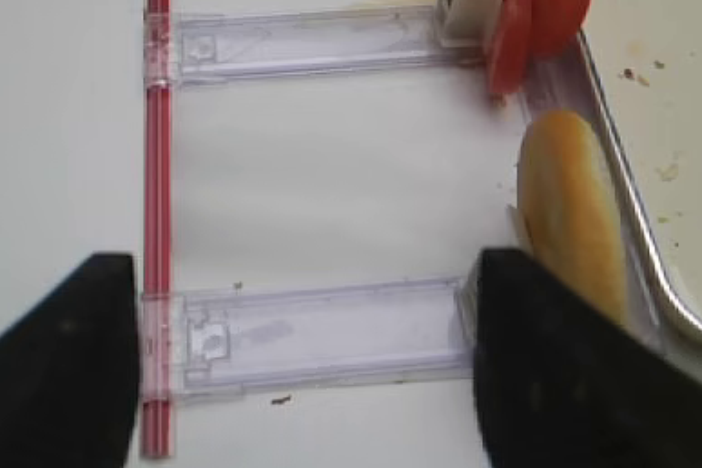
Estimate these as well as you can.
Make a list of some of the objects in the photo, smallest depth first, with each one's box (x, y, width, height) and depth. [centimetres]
- bread bun: [517, 109, 111, 218], 26.1 cm
- clear plastic rail: [141, 278, 329, 123], 33.1 cm
- clear plastic rail: [145, 4, 336, 83], 40.4 cm

